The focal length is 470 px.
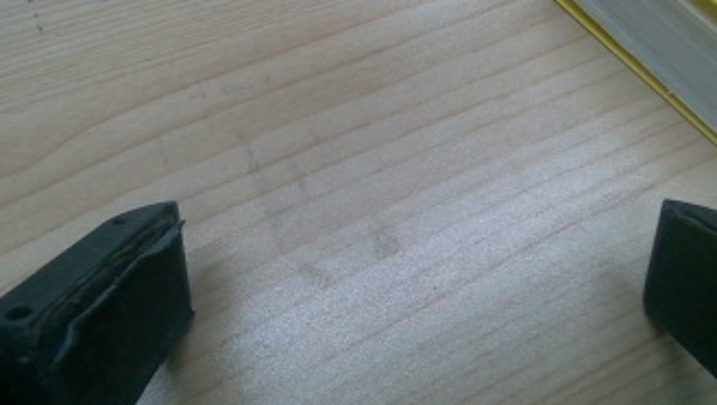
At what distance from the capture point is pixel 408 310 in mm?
98

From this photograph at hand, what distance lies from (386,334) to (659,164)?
0.076 metres

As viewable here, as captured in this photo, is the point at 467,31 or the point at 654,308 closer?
the point at 654,308

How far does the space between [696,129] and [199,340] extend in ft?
0.411

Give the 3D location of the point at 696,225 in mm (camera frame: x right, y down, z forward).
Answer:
(53, 4, 73)

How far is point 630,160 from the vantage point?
0.364 ft

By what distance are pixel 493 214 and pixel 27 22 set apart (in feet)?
0.454

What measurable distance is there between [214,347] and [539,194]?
0.078 meters

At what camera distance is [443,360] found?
9.3cm

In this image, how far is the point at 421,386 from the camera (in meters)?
0.092

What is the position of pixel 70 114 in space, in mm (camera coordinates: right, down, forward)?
(-73, -22, 120)

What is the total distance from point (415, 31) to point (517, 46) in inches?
1.10

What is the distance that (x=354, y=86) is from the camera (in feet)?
0.398

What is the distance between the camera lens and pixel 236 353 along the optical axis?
0.095m

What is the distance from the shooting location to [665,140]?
11.3 cm

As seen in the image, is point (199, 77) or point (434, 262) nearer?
point (434, 262)

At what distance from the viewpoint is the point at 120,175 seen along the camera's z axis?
0.113 meters

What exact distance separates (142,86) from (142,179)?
2.8cm

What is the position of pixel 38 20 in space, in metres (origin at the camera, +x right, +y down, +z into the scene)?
(-0.091, -0.052, 0.134)

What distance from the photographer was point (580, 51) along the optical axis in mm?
125
